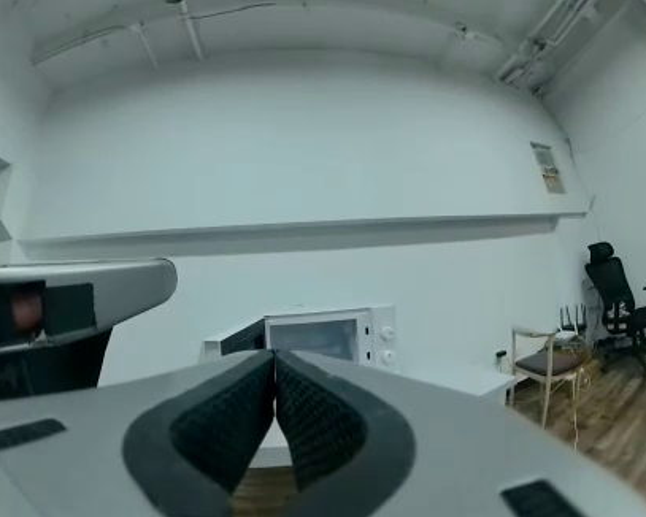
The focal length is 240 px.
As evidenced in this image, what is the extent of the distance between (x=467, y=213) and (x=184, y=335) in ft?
6.46

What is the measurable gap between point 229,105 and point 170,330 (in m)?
1.53

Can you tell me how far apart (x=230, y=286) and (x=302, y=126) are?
1.12 meters

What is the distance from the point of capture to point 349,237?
59.65 inches

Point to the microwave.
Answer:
(315,338)

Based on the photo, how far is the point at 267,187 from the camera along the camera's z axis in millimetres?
1322

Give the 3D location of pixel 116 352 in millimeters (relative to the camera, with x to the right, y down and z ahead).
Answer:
(-1264, 641, 1133)

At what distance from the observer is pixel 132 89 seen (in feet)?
4.00

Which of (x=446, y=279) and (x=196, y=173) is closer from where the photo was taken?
(x=196, y=173)

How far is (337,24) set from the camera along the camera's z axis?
4.466ft

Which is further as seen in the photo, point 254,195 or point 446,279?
point 446,279

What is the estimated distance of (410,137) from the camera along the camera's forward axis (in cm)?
155.4

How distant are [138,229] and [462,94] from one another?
2.74 meters

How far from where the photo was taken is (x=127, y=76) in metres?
1.22

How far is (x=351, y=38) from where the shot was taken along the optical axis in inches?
59.18

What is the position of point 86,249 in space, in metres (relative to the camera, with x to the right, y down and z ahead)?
(-1.598, -0.023, 1.159)

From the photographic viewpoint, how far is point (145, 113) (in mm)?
1224
